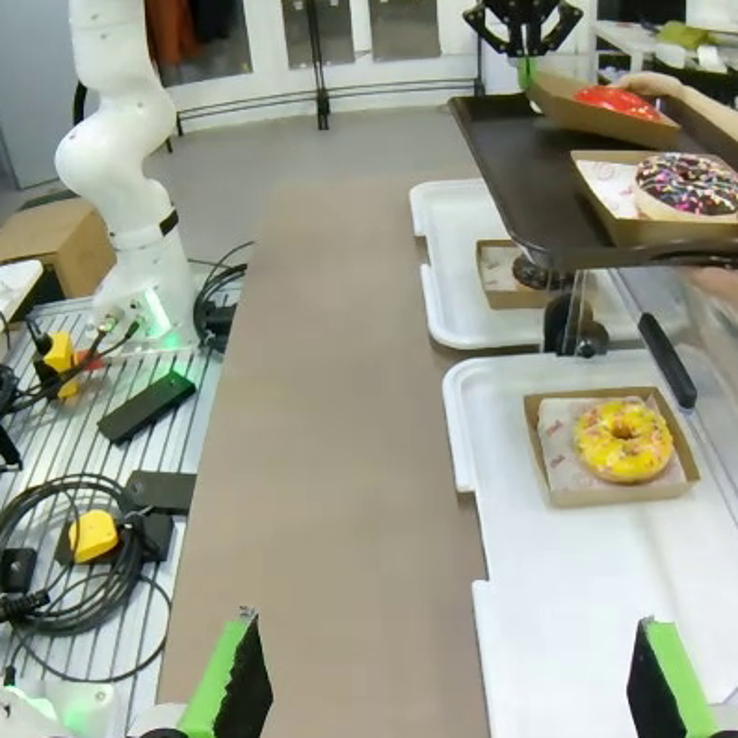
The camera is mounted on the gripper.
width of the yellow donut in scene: 9.3 cm
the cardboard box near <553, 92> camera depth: 61.6 cm
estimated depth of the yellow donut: 61.7 cm
